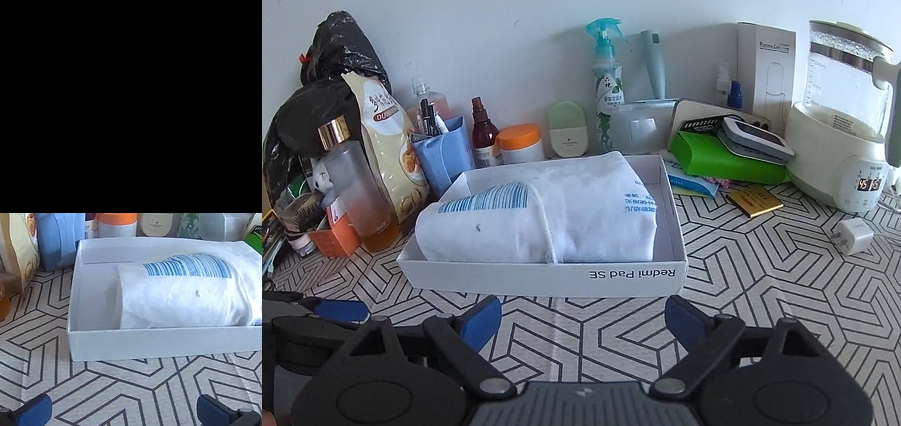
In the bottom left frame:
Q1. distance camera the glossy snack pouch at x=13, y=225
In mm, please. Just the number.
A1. 196

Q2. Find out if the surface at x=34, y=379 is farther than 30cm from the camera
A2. No.

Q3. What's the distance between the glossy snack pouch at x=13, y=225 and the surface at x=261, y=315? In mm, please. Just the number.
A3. 260

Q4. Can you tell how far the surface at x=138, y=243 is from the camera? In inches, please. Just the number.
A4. 12.4

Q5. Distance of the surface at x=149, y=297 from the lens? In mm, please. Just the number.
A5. 170

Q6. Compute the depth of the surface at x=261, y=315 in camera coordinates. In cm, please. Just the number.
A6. 19.5

